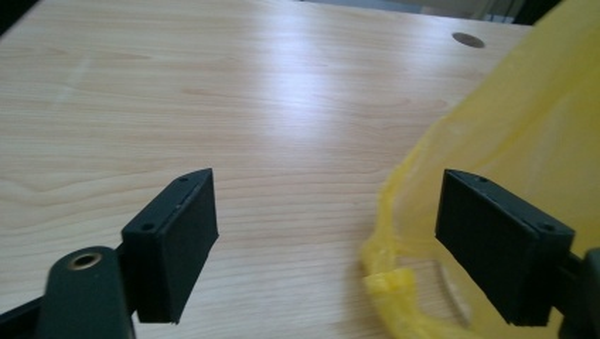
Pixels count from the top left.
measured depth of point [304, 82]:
30.2 centimetres.
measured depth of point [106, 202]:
18.0 centimetres.
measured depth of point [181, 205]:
7.5 centimetres.
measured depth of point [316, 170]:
22.5 centimetres.
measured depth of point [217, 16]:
37.4 centimetres.
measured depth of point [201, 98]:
26.0 centimetres.
